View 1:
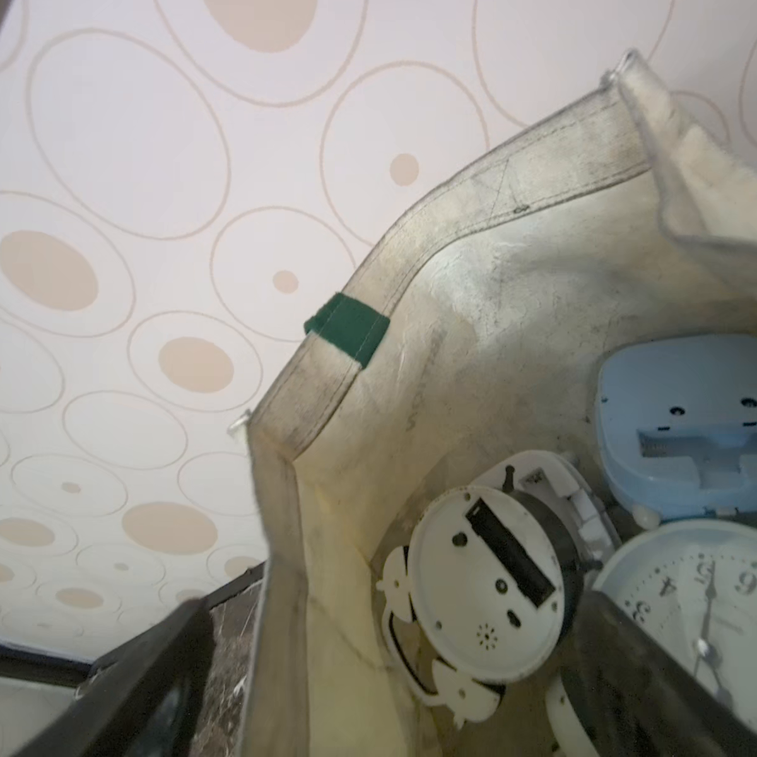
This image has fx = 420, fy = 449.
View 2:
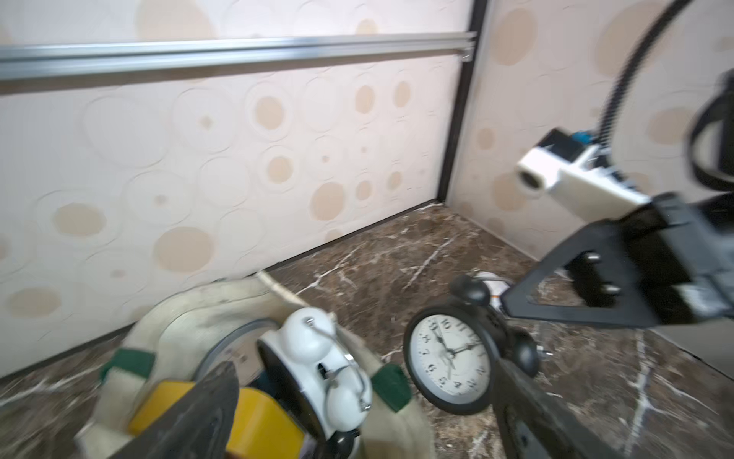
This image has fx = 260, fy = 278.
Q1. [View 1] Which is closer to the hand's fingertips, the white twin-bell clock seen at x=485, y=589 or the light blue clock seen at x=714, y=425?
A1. the white twin-bell clock

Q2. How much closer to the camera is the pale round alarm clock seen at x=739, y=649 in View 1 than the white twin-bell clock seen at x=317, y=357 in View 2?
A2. 0.068 metres

